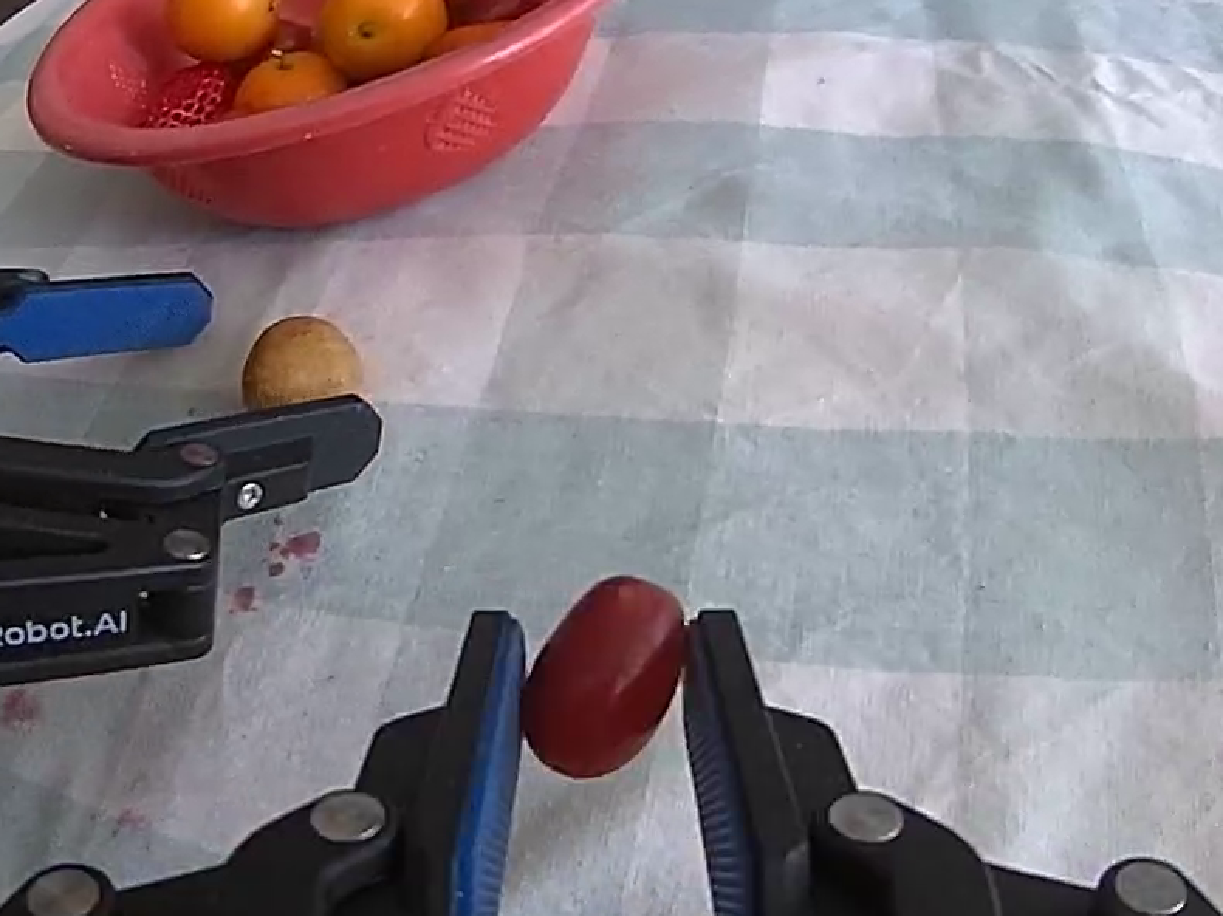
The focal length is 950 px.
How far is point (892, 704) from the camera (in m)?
0.15
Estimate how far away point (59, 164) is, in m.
0.31
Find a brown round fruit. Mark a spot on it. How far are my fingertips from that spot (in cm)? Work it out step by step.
Where the fingertips would meet: at (605, 662), depth ≈ 12.9 cm
Brown round fruit: at (298, 362), depth ≈ 19.9 cm
Forward = object depth − fingertip depth = 19.9 − 12.9 = 7.0 cm
Right of the fingertips ≈ -6.6 cm
Down from the fingertips ≈ -4.5 cm
Total distance = √(forward² + right² + down²) = √(7.0² + (-6.6)² + (-4.5)²) = 10.6 cm
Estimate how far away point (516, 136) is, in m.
0.25
